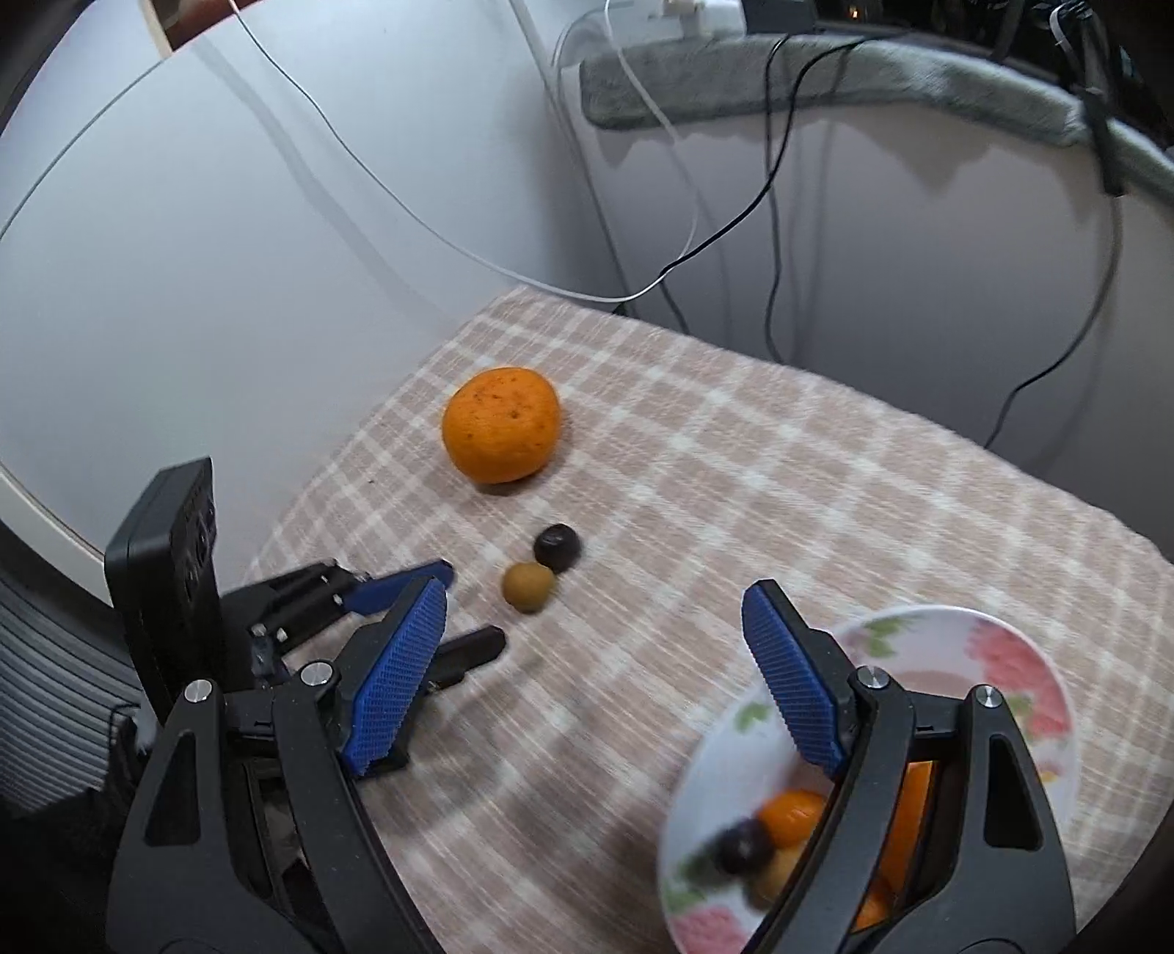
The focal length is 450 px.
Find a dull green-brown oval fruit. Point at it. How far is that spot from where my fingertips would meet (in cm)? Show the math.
Where the fingertips would meet: pixel (594, 588), depth ≈ 12.9 cm
Dull green-brown oval fruit: pixel (527, 584), depth ≈ 21.2 cm
Ahead = object depth - fingertip depth = 21.2 - 12.9 = 8.3 cm
Right of the fingertips ≈ -3.2 cm
Down from the fingertips ≈ 2.2 cm
Total distance = √(ahead² + right² + down²) = √(8.3² + (-3.2)² + 2.2²) = 9.2 cm
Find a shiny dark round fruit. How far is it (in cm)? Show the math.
Location: (556, 548)
Opposite edges: (545, 566), (570, 527)
Size in the image = √((570 - 545)² + (566 - 527)²) = 46 px
Physical size ≈ 2.3 cm
Distance = focal length · physical size / size in the image = 450 · 2.3 / 46 = 22.5 cm
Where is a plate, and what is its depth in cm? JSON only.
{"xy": [943, 650], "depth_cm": 12.5}
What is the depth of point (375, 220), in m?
0.307
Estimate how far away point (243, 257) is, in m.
0.239
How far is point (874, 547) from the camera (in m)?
0.184
